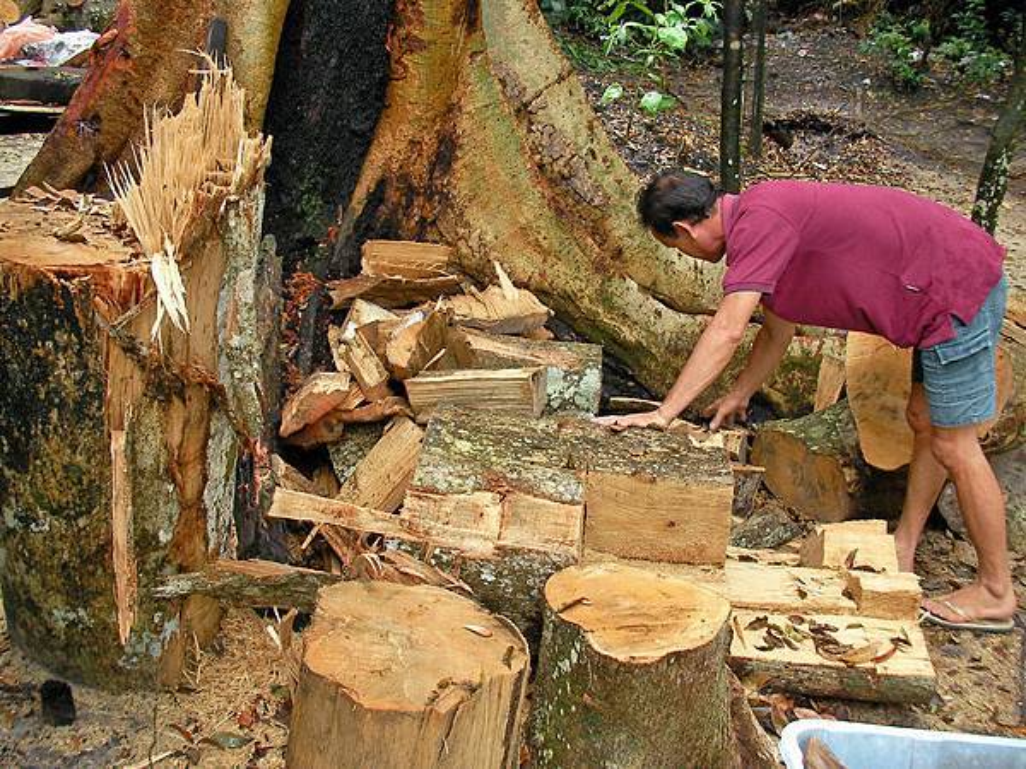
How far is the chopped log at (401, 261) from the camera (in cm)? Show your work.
Edges: (361, 257), (452, 262)
True span ≈ 34.4 cm
Apparent span = √((452 - 361)² + (262 - 257)²) = 91 px
Focal length ≈ 1150 px
Depth = focal length · true span / apparent span = 1150 · 34.4 / 91 = 434.7 cm
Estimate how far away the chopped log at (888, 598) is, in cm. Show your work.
Edges: (846, 590), (921, 594)
True span ≈ 22.0 cm
Apparent span = √((921 - 846)² + (594 - 590)²) = 75 px
Depth = focal length · true span / apparent span = 1150 · 22.0 / 75 = 337.3 cm
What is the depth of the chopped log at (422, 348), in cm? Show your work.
Edges: (446, 310), (391, 373)
True span ≈ 28.0 cm
Apparent span = √((446 - 391)² + (373 - 310)²) = 84 px
Depth = focal length · true span / apparent span = 1150 · 28.0 / 84 = 383.3 cm
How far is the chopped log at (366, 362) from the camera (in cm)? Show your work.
Edges: (350, 338), (384, 398)
True span ≈ 22.8 cm
Apparent span = √((384 - 350)² + (398 - 338)²) = 69 px
Depth = focal length · true span / apparent span = 1150 · 22.8 / 69 = 380.0 cm
